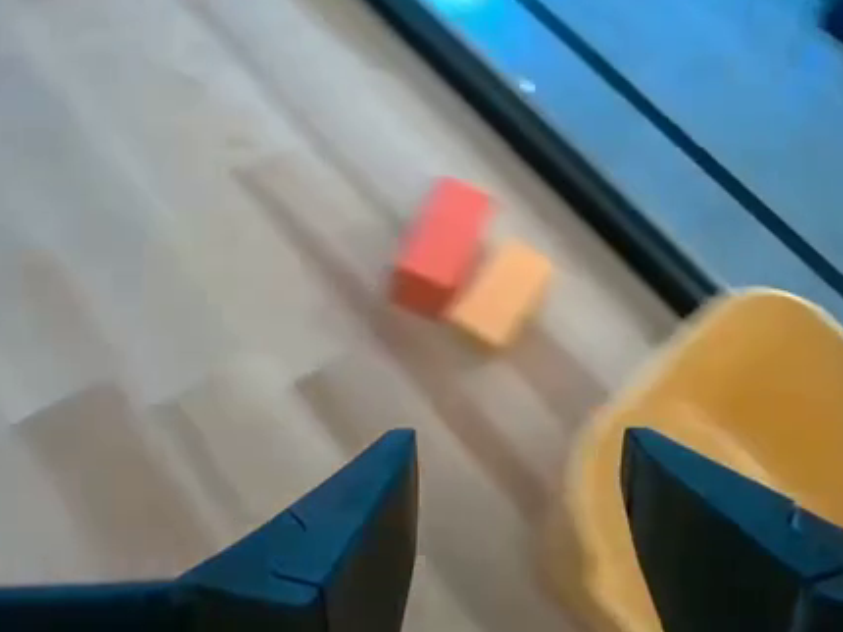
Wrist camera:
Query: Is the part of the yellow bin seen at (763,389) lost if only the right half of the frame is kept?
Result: No.
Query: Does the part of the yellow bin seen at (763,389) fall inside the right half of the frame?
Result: Yes.
